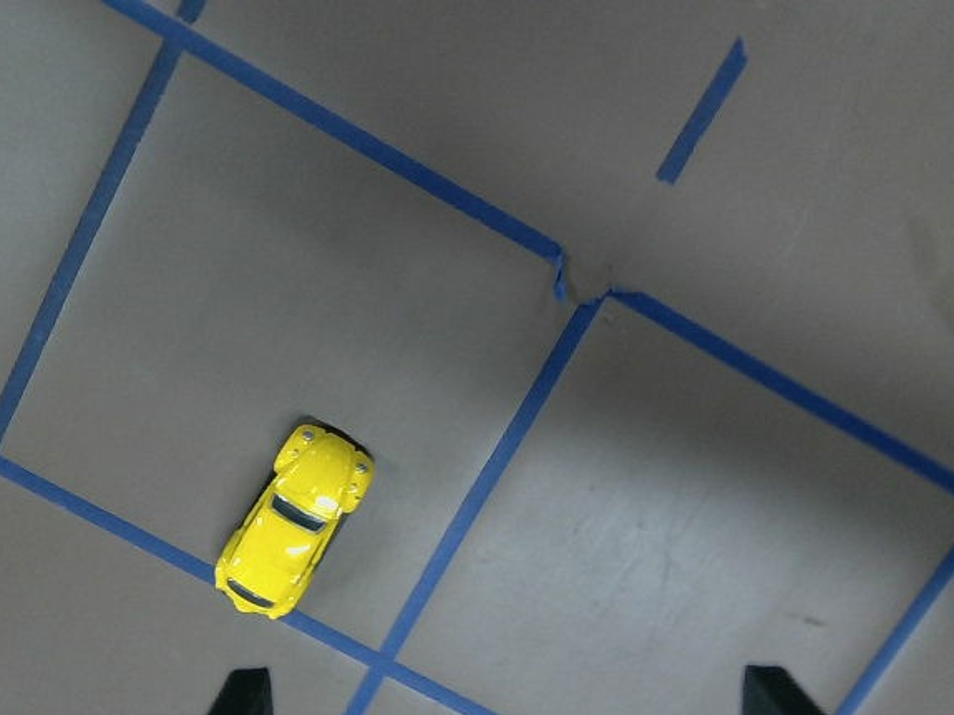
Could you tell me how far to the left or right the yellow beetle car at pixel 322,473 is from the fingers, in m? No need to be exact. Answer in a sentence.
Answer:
Measured sideways from the fingers, the position of the yellow beetle car at pixel 322,473 is 0.07m left.
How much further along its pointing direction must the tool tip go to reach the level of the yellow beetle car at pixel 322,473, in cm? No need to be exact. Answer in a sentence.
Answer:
The gripper's remaining advance to be level with the yellow beetle car at pixel 322,473 is 21cm.
